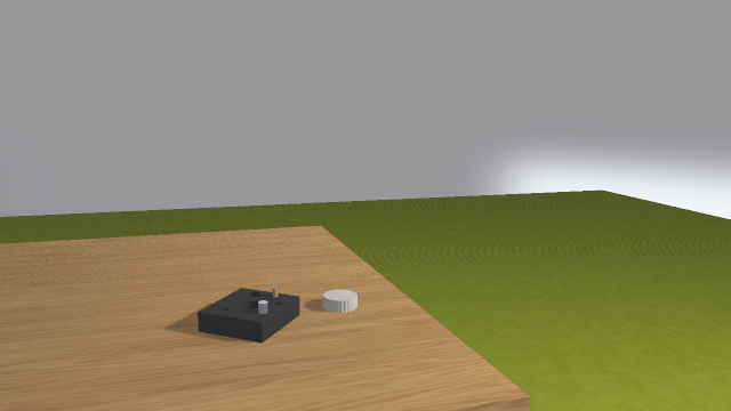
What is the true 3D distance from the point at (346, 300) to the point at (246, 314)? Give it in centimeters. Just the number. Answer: 16.3
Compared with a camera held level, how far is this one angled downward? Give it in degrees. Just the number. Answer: 11
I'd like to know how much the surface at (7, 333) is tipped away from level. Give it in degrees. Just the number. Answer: 0
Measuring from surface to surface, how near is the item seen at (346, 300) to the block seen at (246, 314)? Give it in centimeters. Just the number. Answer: 4.3
